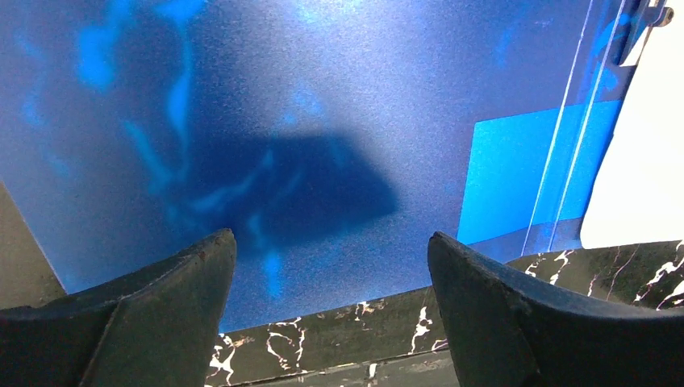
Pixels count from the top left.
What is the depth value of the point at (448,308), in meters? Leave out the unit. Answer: 0.124
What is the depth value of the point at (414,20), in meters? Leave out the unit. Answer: 0.135
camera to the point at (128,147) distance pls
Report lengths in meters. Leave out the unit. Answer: 0.132
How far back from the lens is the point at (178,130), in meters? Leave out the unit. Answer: 0.134
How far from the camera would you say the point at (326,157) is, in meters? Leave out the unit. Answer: 0.154
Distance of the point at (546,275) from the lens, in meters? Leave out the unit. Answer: 0.236
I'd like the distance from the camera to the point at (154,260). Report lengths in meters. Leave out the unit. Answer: 0.158
